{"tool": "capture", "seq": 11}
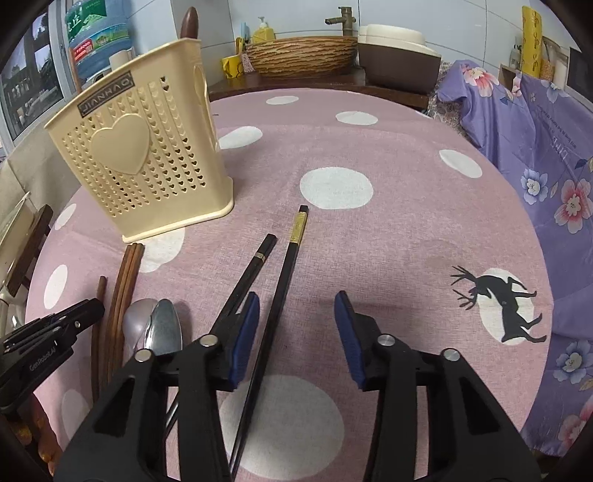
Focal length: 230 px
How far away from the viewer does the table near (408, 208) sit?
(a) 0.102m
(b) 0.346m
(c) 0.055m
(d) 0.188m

d

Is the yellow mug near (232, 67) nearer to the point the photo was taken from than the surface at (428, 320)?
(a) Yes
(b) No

b

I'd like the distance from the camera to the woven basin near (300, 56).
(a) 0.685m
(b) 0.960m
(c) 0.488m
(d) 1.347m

c

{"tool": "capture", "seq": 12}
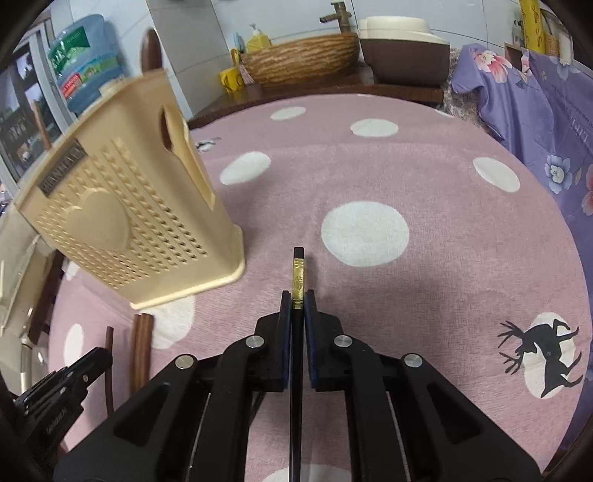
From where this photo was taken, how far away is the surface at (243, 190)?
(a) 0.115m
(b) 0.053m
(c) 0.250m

c

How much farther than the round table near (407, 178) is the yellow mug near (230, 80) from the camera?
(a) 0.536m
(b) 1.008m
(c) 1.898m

a

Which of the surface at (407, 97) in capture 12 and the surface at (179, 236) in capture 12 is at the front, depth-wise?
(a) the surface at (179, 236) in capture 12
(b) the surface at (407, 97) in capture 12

a

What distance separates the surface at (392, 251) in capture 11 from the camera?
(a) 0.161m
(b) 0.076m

a

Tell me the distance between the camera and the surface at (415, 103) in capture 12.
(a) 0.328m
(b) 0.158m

a

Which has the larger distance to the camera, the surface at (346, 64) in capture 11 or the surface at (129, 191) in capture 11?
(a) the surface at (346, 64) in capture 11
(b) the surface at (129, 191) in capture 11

a

